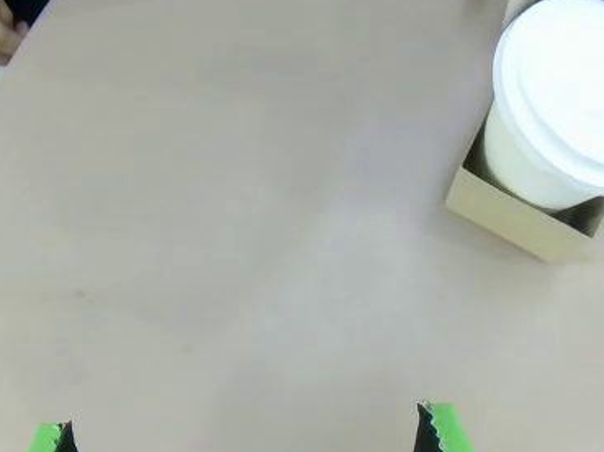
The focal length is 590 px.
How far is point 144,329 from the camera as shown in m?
0.402

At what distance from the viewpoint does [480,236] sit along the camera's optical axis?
39.0 centimetres

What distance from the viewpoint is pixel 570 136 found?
0.226m

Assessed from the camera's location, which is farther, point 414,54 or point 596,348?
point 414,54

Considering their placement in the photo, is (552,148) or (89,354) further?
(89,354)

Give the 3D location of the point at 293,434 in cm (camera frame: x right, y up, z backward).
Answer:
(-0.4, -13.9, -38.0)

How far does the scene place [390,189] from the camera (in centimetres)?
40.2

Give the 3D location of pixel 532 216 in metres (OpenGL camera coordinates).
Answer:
(0.131, 0.007, -0.319)

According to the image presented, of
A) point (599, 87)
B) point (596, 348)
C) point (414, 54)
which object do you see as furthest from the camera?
point (414, 54)

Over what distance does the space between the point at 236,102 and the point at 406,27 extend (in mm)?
138

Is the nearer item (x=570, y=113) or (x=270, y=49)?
(x=570, y=113)

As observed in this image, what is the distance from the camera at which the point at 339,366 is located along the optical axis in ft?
1.263

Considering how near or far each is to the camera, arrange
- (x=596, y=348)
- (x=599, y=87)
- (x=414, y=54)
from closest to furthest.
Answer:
(x=599, y=87) < (x=596, y=348) < (x=414, y=54)

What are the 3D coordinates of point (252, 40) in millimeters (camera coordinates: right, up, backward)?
(-35, 140, -431)

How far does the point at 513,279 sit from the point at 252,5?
27.6cm

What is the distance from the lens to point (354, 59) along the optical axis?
0.420m

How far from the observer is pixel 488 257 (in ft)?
1.270

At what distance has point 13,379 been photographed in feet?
1.332

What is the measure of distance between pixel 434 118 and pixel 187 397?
10.19 inches

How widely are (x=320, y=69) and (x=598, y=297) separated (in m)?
0.253

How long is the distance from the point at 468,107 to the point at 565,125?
0.602 ft

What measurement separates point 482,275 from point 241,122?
19.9 centimetres

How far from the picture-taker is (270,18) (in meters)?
0.433
